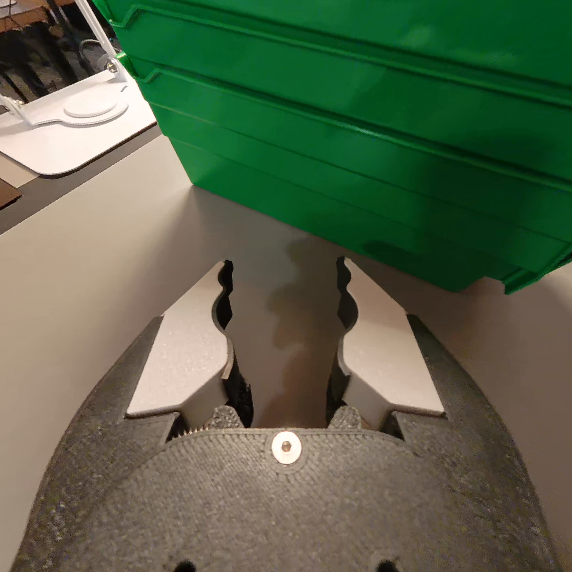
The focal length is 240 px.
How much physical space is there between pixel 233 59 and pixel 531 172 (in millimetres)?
152

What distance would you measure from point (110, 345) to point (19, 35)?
1.65 metres

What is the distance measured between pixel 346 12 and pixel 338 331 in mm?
161

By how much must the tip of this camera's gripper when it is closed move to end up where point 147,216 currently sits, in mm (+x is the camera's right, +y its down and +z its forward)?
(-131, -50, 74)

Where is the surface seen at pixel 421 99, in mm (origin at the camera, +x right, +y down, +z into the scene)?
(57, -78, 100)

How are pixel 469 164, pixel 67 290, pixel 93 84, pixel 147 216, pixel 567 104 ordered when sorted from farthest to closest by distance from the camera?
pixel 93 84 → pixel 147 216 → pixel 67 290 → pixel 469 164 → pixel 567 104

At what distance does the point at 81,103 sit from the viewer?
0.30 m

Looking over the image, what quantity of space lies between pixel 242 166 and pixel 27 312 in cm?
19.4

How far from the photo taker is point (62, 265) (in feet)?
0.65

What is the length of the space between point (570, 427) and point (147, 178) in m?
0.39

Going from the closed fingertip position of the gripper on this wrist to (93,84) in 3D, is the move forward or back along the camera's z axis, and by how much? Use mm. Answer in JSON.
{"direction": "forward", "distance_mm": 190}

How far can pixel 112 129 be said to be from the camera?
0.948 feet

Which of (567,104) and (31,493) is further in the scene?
(31,493)

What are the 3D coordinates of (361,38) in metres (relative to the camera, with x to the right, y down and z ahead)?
(0.030, -0.098, 0.095)

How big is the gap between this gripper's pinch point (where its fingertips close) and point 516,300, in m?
0.19

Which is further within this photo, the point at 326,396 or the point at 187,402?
the point at 326,396

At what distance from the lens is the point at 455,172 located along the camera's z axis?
11.5 centimetres

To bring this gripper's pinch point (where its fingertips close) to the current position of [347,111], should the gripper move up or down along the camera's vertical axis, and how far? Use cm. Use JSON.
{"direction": "up", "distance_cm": 7.0}

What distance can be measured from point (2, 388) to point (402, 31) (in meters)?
0.28

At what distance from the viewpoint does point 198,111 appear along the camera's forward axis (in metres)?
0.16

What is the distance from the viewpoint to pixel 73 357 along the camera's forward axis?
0.16 meters

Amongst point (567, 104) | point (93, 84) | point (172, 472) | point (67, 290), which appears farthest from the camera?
point (93, 84)

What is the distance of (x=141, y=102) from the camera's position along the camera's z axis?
320 millimetres

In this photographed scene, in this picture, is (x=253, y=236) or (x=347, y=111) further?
(x=253, y=236)

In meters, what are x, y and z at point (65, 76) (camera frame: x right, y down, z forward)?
(-1.174, -1.114, 1.277)

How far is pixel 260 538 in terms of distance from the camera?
1.55 inches

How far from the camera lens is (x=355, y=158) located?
0.442 ft
